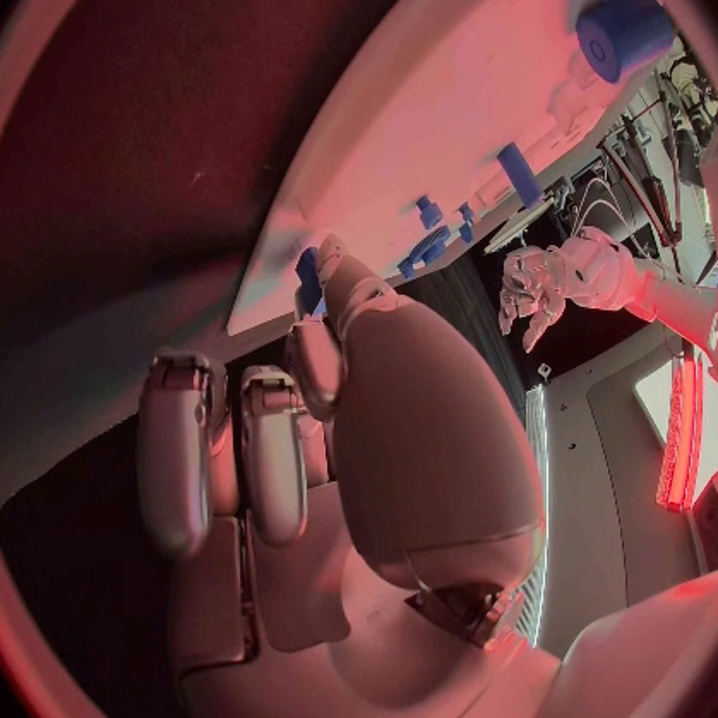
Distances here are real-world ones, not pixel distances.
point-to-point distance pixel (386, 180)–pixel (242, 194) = 5.9 cm
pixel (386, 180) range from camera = 8.7 cm
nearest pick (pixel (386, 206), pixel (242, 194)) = Pixel (242, 194)
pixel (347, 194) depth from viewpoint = 8.1 cm
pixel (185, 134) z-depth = 3.8 cm
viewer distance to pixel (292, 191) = 7.8 cm
